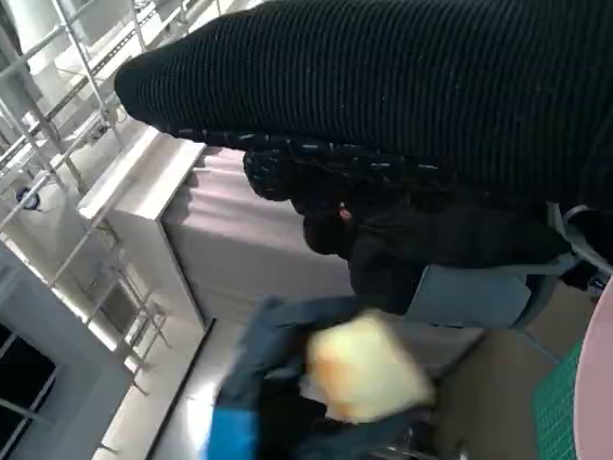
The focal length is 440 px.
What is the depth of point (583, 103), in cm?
5.7
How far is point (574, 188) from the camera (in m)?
0.06
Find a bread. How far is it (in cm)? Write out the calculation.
Position in the image: (361, 365)
Edges: (348, 323), (384, 416)
Span in pixels = sqrt((384 - 348)^2 + (416 - 323)^2) = 100 px
Real span: about 4.7 cm
Depth = focal length * real span / span in pixels = 440 * 4.7 / 100 = 20.7 cm
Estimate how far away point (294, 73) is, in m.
0.07
